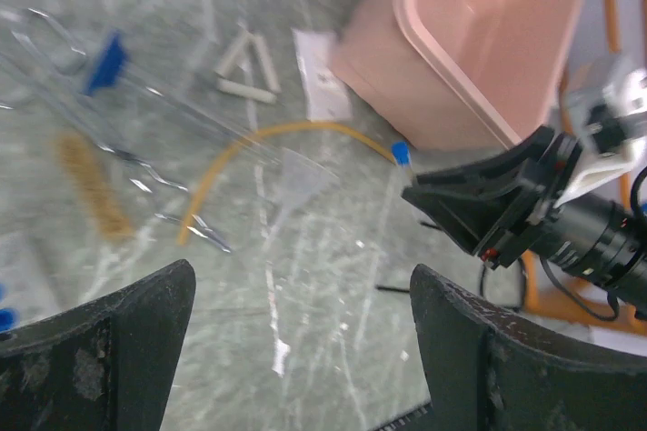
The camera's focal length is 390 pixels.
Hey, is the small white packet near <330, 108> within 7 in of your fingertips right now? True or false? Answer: false
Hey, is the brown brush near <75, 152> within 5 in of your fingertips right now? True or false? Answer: false
